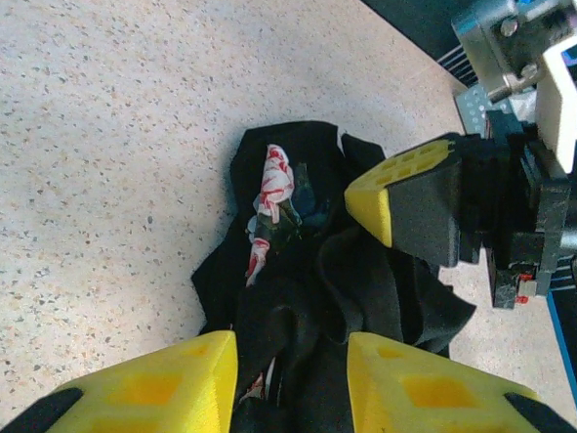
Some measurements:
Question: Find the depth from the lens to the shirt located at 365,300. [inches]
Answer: About 7.5 inches from the camera.

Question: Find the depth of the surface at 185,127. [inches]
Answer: About 11.4 inches from the camera.

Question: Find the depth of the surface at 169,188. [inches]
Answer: About 10.5 inches from the camera.

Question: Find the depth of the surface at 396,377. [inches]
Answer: About 2.7 inches from the camera.

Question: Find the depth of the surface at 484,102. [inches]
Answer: About 24.9 inches from the camera.

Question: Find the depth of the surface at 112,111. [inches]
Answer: About 10.1 inches from the camera.

